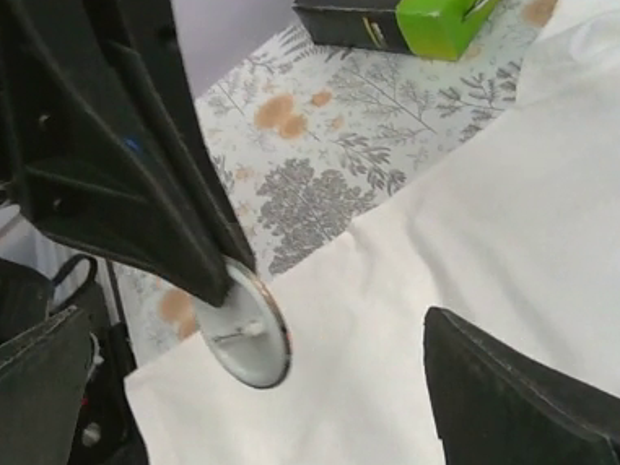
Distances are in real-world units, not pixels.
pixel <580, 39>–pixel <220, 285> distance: 37.7 cm
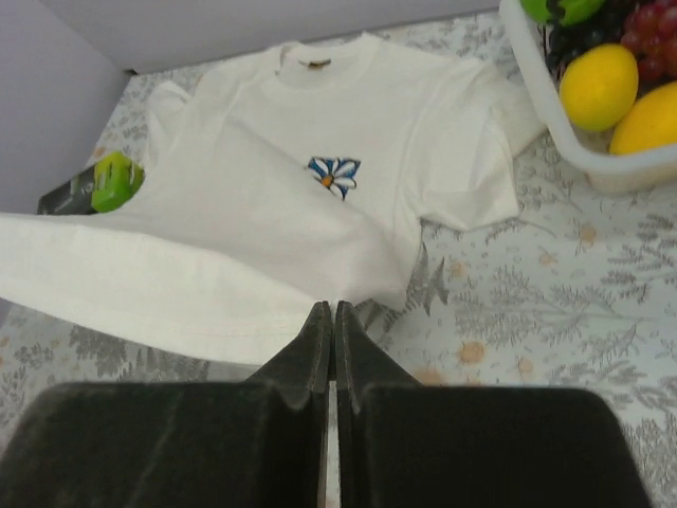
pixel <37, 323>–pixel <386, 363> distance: 75.8 cm
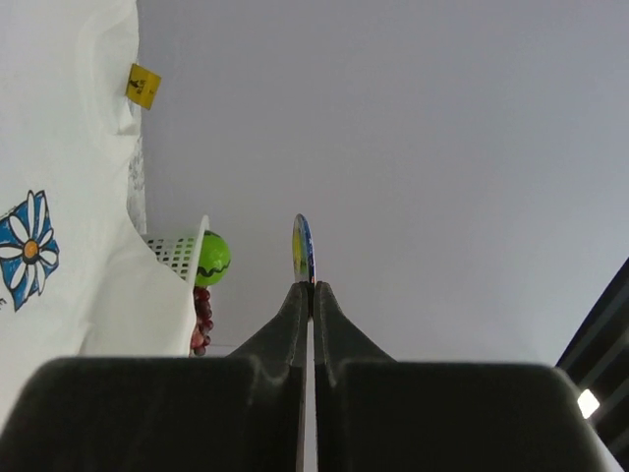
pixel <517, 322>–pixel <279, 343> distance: 93.6 cm
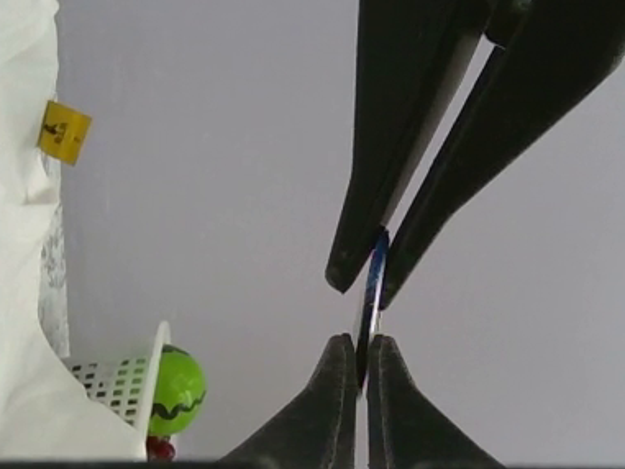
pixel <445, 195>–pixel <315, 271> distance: 57.3 cm
